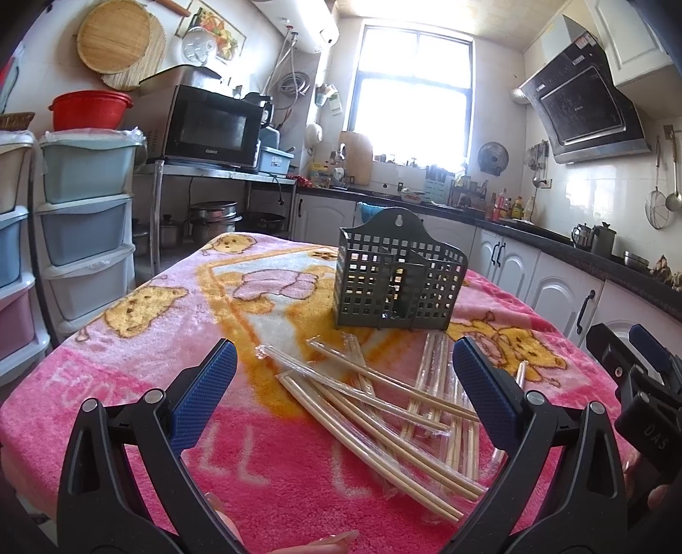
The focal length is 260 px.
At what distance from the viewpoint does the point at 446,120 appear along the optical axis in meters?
1.99

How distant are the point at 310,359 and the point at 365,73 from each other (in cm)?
268.9

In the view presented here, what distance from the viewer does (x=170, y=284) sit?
0.38 m

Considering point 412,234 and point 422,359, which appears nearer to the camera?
point 422,359

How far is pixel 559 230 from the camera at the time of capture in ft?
4.18

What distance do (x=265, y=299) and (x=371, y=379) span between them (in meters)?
0.21

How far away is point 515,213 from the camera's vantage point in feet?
5.51

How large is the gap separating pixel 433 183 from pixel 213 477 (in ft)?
7.55

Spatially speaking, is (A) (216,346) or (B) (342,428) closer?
(A) (216,346)

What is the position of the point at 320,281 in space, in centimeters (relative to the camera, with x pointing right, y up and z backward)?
(-3.8, -1.9, -49.8)

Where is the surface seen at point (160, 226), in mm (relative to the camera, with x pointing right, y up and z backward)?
(-783, 197, -939)

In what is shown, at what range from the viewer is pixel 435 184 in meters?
2.05

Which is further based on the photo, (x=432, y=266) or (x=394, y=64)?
(x=394, y=64)

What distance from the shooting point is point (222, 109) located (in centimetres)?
74.5

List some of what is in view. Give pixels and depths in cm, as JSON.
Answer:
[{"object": "dark green slotted utensil holder", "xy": [396, 277], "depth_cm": 34.5}, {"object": "microwave", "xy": [209, 126], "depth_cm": 73.3}, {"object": "pink blanket-covered table", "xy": [127, 370], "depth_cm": 17.9}]

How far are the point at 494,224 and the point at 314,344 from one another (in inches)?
52.46

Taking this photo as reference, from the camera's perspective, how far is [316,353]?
28.2 cm

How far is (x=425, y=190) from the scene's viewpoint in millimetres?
2068
